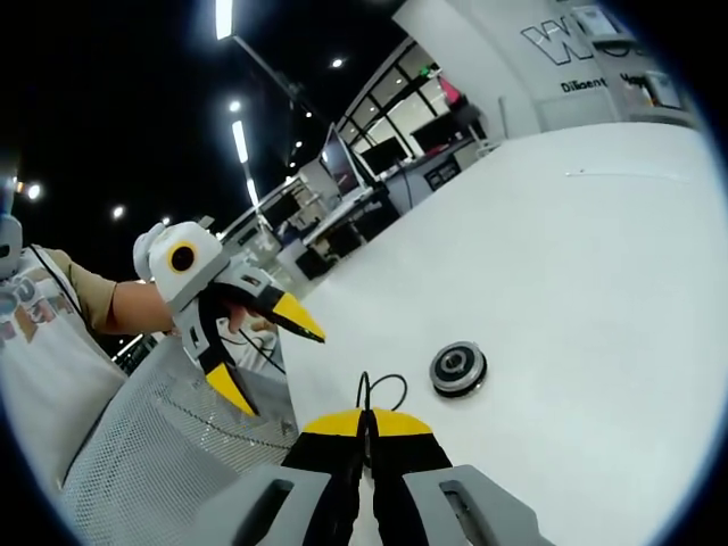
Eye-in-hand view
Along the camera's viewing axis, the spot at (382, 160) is 215.0 centimeters out.
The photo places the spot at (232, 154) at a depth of 249.7 centimeters.
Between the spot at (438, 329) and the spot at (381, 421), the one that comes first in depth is the spot at (381, 421).
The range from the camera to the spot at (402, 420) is 8.7 centimeters.
